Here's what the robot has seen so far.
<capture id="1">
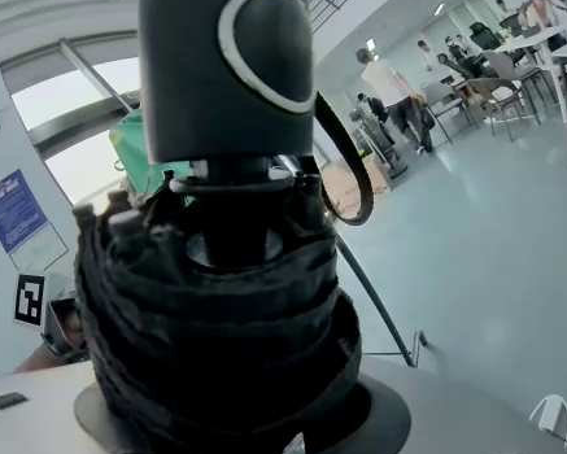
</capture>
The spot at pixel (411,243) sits 1.6 metres from the camera.
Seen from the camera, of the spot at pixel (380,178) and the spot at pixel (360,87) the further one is the spot at pixel (360,87).
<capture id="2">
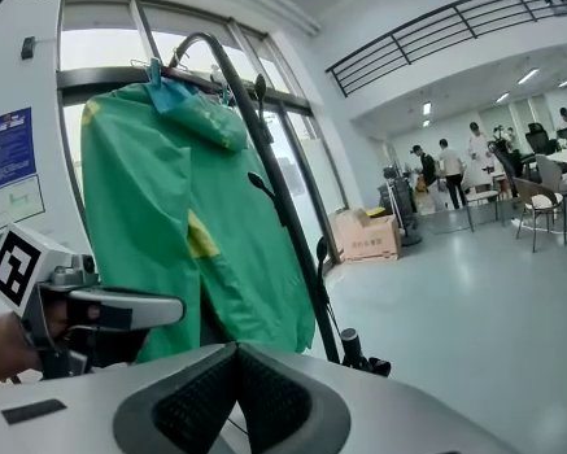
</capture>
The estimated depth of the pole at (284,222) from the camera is 0.3 metres.
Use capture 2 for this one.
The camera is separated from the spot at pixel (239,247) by 0.4 metres.
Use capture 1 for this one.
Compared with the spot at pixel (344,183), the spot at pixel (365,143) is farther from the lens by 0.6 metres.
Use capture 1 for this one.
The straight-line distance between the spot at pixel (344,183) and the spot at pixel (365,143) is 1.2 metres.
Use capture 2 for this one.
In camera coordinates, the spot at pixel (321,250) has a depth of 0.3 metres.
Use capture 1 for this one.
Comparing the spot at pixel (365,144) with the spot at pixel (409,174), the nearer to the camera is the spot at pixel (409,174).
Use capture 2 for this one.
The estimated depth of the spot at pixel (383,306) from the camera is 1.7 metres.
